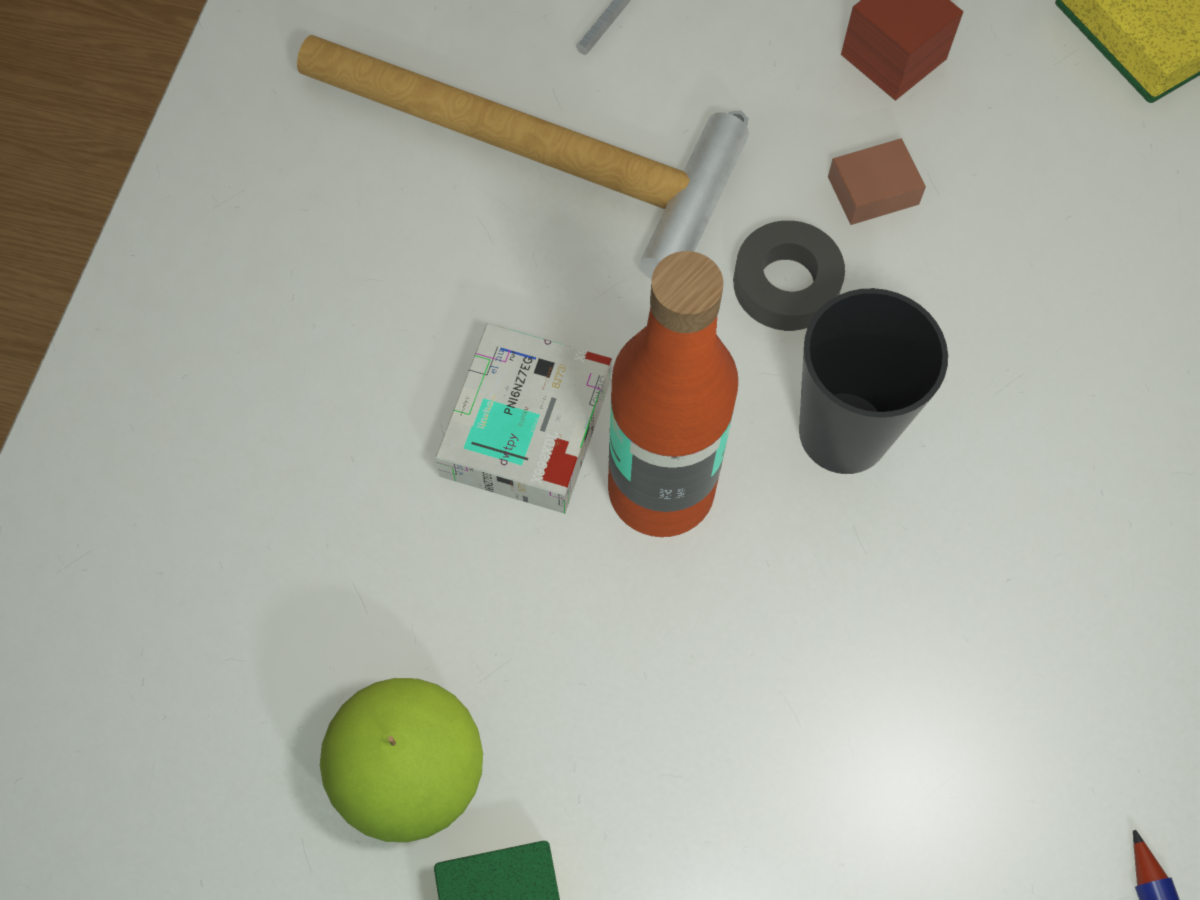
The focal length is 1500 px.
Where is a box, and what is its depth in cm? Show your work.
Position in the image: (524, 418)
Edges: (498, 493), (548, 341)
Size in pixels = sqrt((548 - 498)**2 + (493 - 341)**2) = 160 px
Actual size ~ 9.0 cm
Distance from the camera = focal length * actual size / size in pixels = 1500 * 9.0 / 160 = 84.4 cm
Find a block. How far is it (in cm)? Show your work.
Position in the image: (876, 181)
Edges: (835, 193), (917, 169)
Size in pixels = sqrt((917 - 835)**2 + (193 - 169)**2) = 85 px
Actual size ~ 5.1 cm
Distance from the camera = focal length * actual size / size in pixels = 1500 * 5.1 / 85 = 90.0 cm
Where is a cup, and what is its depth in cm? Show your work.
Position in the image: (868, 373)
Edges: (806, 332), (912, 420)
Size in pixels = sqrt((912 - 806)**2 + (420 - 332)**2) = 138 px
Actual size ~ 7.0 cm
Distance from the camera = focal length * actual size / size in pixels = 1500 * 7.0 / 138 = 76.1 cm
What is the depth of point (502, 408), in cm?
82.1
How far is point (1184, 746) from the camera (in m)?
0.781
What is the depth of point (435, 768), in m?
0.706
